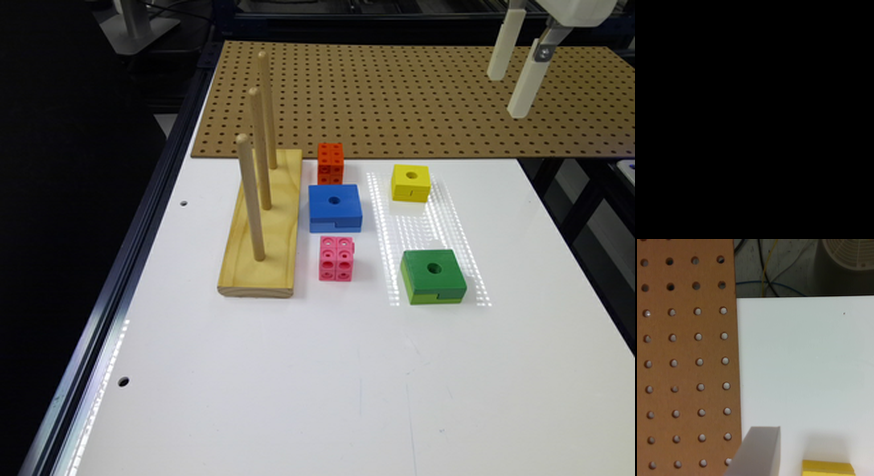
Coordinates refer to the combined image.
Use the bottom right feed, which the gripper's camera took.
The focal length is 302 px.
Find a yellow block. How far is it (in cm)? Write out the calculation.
Pixel: (828, 467)
Edges: (802, 468), (852, 468)
Size in pixels = 852 − 802 = 50 px
True size ≈ 5.0 cm
Distance = focal length × true size ÷ size in pixels = 302 × 5.0 ÷ 50 = 30.2 cm
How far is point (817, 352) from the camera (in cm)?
30.7
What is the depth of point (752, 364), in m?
0.308
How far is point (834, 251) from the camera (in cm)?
76.1
